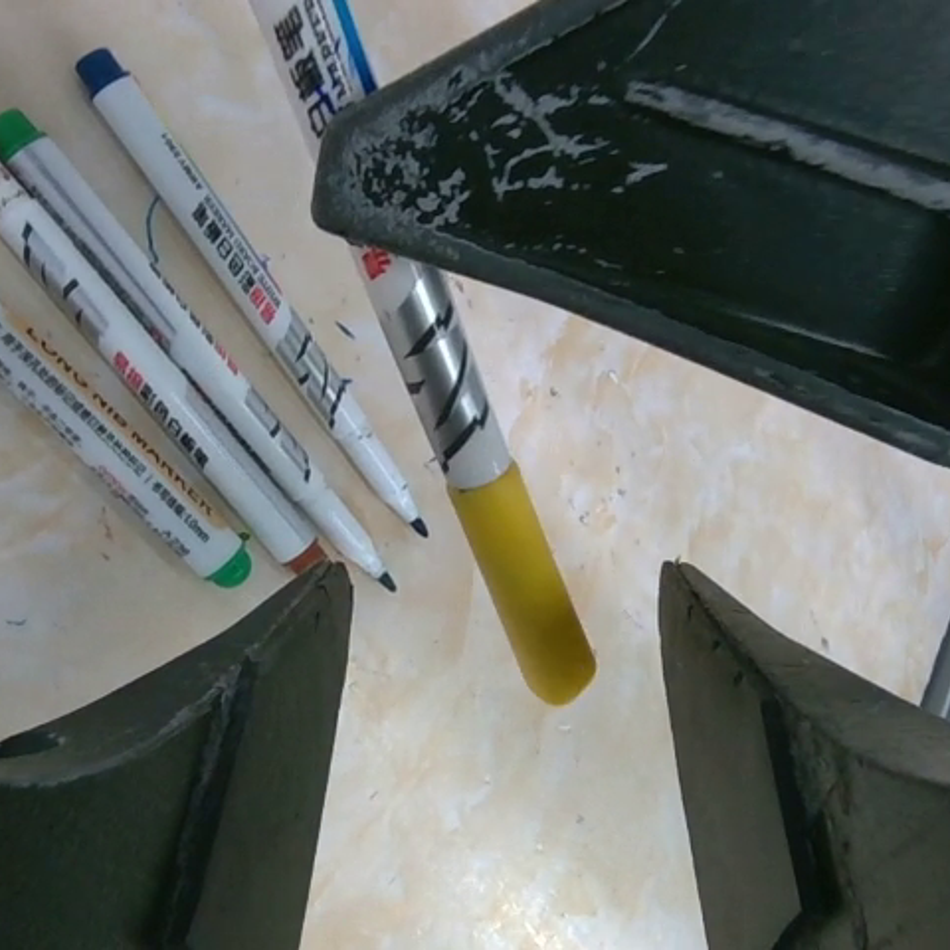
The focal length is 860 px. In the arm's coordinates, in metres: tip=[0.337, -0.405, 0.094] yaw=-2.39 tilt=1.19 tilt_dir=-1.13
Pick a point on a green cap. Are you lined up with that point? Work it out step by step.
Green cap: at (8, 129)
Going straight down, the gripper lands at: (503, 586)
Offset right in the image ~ -0.078 m
Offset up in the image ~ 0.091 m
Image right, in the arm's axes = (cos(yaw), sin(yaw)) = (cos(-2.39), sin(-2.39)) = (-0.731, -0.683)
Image up, in the arm's axes = (-sin(yaw), cos(yaw)) = (0.683, -0.731)
Move = offset right * image right + offset up * image up = -0.078 * (-0.731, -0.683) + 0.091 * (0.683, -0.731) = (0.119, -0.013) m
Goal = tip + move = (0.337, -0.405) + (0.119, -0.013) = (0.456, -0.418) m
Distance to move = sqrt(0.119**2 + (-0.013)**2) = 0.120 m
Lined up (within 0.02 m)? 0.120 >= 0.02, so no
